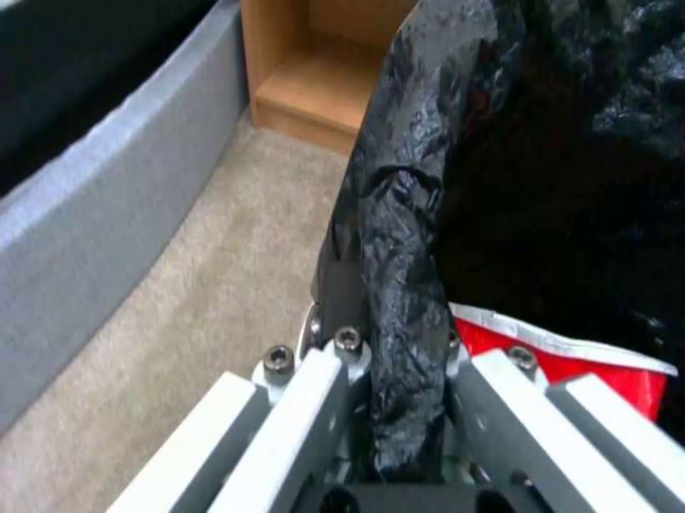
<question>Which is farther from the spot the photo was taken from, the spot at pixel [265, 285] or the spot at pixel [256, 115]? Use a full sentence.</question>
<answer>Of the spot at pixel [265, 285] and the spot at pixel [256, 115], the camera is farther from the spot at pixel [256, 115].</answer>
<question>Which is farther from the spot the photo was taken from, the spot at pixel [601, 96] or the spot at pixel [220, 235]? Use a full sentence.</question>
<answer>Of the spot at pixel [601, 96] and the spot at pixel [220, 235], the camera is farther from the spot at pixel [220, 235].</answer>
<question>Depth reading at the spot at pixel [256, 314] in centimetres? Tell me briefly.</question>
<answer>The spot at pixel [256, 314] sits 55.1 centimeters from the camera.</answer>
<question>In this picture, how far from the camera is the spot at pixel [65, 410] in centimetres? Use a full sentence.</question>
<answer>The spot at pixel [65, 410] appears at a camera distance of 45.4 centimeters.</answer>
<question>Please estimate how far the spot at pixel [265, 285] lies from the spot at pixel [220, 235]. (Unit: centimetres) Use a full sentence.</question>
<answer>The spot at pixel [265, 285] and the spot at pixel [220, 235] are 11.9 centimeters apart.</answer>
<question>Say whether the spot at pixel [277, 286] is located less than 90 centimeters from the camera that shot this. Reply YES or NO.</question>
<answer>YES</answer>
